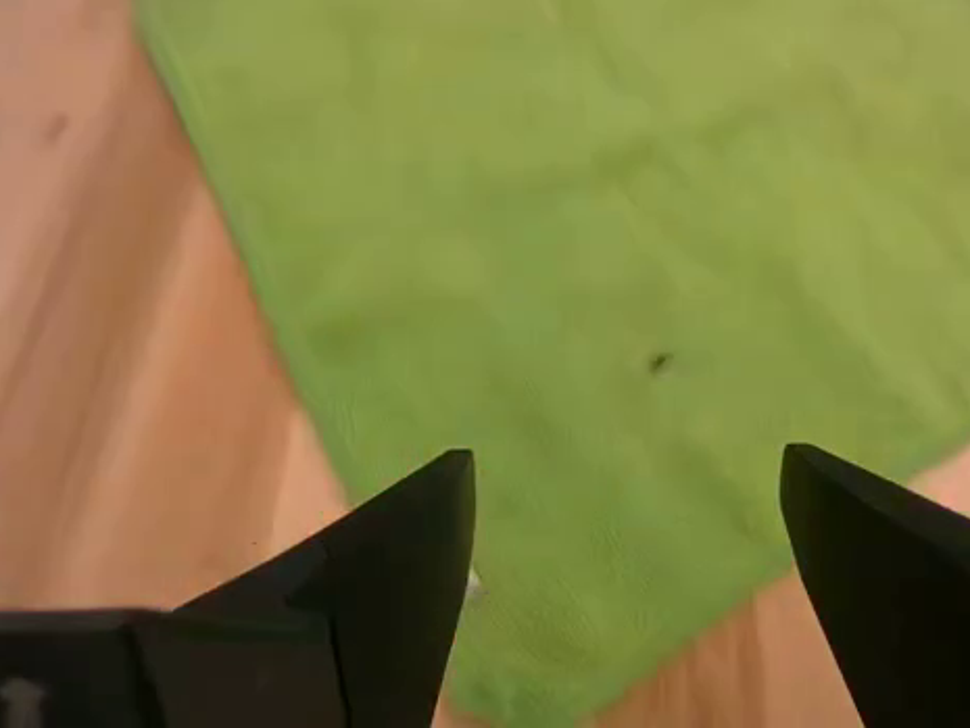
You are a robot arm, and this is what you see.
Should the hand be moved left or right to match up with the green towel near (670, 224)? Easy: right.
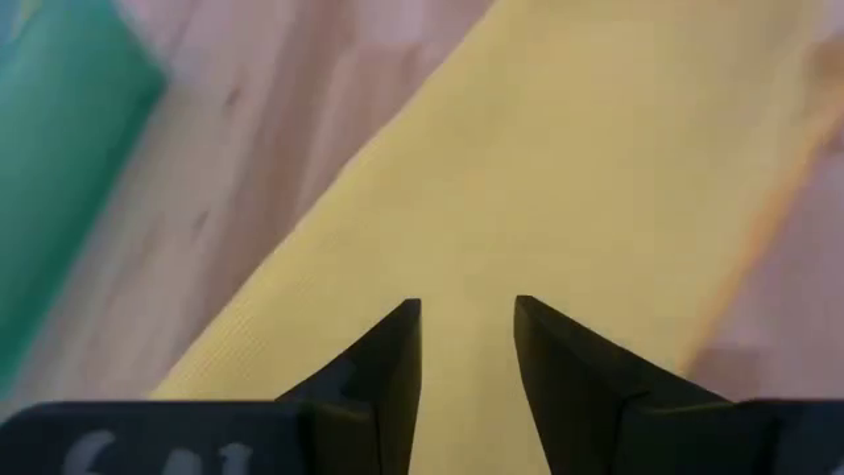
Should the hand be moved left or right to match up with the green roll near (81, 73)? Easy: left.
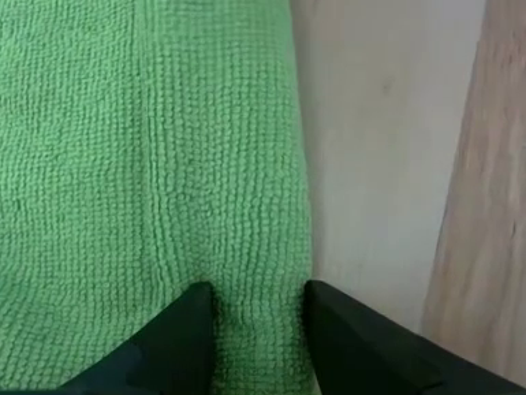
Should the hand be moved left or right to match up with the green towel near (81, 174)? Easy: left.
